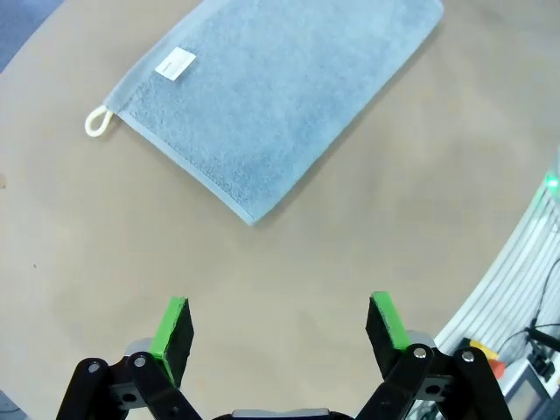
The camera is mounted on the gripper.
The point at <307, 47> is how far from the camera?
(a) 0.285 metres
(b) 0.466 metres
(a) 0.285 metres
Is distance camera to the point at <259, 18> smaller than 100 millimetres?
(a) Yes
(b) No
(b) No
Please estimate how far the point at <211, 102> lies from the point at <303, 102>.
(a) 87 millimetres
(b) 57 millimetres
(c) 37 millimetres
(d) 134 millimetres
(a) 87 millimetres
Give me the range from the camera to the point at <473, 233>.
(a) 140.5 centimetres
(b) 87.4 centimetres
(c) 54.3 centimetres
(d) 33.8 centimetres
(d) 33.8 centimetres
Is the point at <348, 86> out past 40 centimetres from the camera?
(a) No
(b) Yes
(a) No
